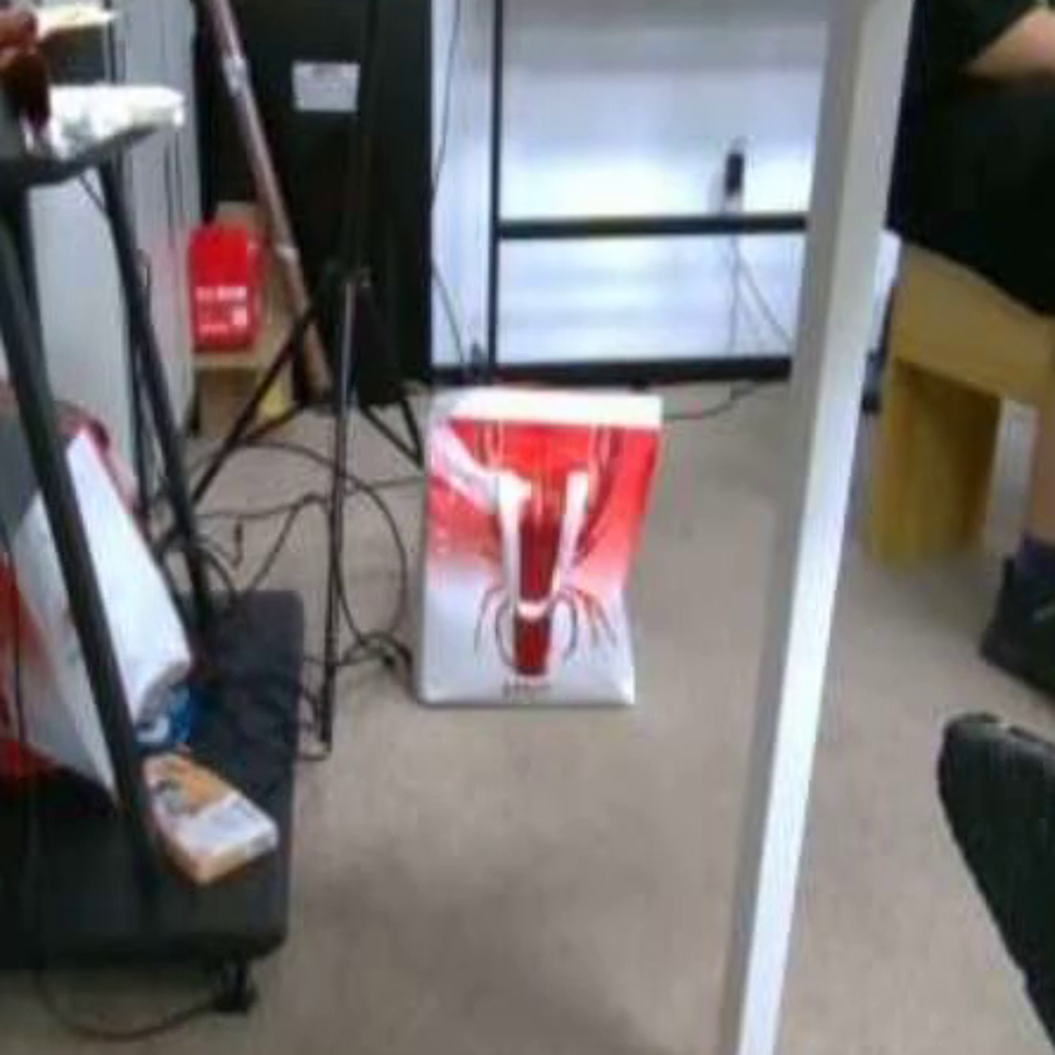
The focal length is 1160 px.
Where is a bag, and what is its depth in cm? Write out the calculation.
Location: (539, 491)
Edges: (425, 544), (633, 553)
Size in pixels = sqrt((633 - 425)^2 + (553 - 544)^2) = 208 px
Actual size ≈ 27.0 cm
Distance from the camera = focal length * actual size / size in pixels = 1160 * 27.0 / 208 = 150.6 cm
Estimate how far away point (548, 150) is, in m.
2.80
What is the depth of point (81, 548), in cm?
102.2
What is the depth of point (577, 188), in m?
2.83
